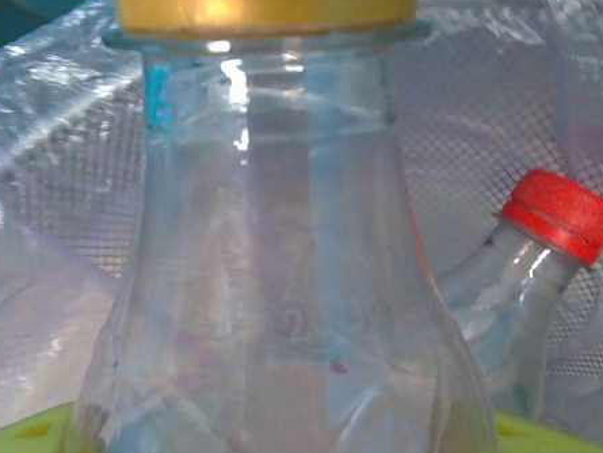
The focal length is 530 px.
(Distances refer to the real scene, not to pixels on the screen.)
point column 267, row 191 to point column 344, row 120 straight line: 0.014 m
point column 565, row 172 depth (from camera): 0.162 m
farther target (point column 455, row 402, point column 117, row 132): point column 117, row 132
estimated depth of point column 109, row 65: 0.147 m
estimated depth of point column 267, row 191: 0.072 m
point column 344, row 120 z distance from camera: 0.073 m
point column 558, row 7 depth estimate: 0.129 m
